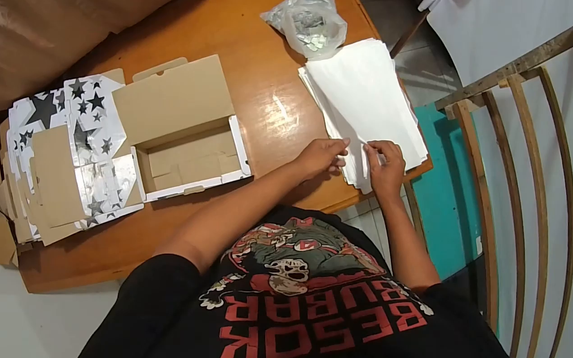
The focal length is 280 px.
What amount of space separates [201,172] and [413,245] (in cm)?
53.6

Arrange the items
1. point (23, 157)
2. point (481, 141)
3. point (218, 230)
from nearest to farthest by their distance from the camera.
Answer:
point (218, 230) < point (23, 157) < point (481, 141)

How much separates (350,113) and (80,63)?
87.9cm

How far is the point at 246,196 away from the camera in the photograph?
444mm

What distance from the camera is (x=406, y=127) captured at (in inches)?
27.22

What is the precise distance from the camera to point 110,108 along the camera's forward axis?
67.0 cm

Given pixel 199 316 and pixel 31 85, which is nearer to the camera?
pixel 199 316

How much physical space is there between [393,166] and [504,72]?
412 millimetres

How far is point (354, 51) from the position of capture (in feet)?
2.252

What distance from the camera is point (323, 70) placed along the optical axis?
26.63 inches

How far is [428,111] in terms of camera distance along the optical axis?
874mm

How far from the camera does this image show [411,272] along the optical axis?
46.6 centimetres

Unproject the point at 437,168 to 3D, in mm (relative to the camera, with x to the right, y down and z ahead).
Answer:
(533, -25, 877)

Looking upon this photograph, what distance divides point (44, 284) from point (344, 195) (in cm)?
111.7

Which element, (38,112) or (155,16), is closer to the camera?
(38,112)

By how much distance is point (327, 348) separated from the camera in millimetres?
194

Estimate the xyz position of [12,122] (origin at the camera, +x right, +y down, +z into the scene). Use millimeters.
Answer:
(-814, -148, 511)

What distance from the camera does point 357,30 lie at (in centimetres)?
71.8

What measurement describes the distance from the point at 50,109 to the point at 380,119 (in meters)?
0.928

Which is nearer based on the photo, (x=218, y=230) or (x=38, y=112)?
(x=218, y=230)

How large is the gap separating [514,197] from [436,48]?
1207 millimetres

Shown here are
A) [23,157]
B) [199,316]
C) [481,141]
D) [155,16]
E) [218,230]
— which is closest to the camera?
[199,316]

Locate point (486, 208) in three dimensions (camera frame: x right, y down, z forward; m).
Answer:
(0.614, 0.103, 0.687)
